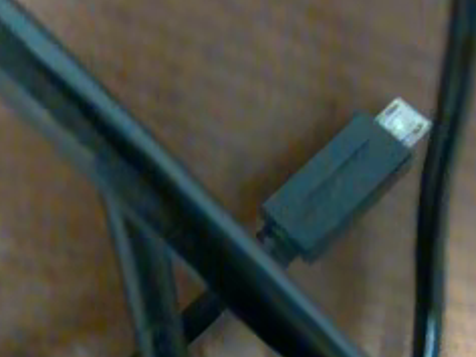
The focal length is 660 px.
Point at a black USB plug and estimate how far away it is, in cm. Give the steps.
Pixel: (355, 166)
Endpoints: (319, 154), (368, 204)
Size in the image = sqrt((368 - 319)^2 + (204 - 154)^2) = 70 px
Physical size ≈ 1.0 cm
Distance = focal length * physical size / size in the image = 660 * 1.0 / 70 = 9.4 cm
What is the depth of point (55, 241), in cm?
9.1
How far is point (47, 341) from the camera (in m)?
0.094
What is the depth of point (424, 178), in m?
0.103
